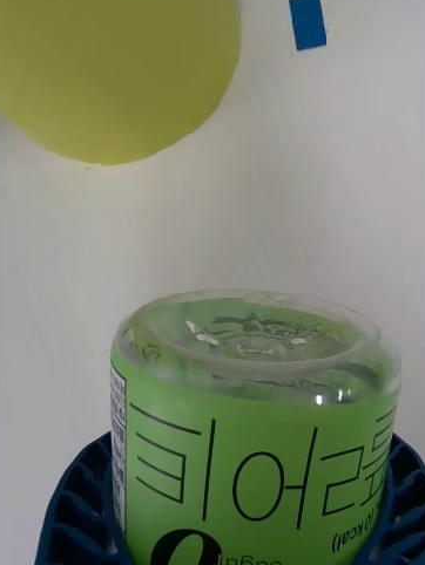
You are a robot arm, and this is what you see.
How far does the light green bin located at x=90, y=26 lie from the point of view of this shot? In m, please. 0.167 m
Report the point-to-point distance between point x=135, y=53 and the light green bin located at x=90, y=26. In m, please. 0.029 m
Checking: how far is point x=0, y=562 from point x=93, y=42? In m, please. 0.260 m
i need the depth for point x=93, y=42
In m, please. 0.175 m
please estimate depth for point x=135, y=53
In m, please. 0.193 m
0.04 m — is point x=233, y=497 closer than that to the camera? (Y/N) N
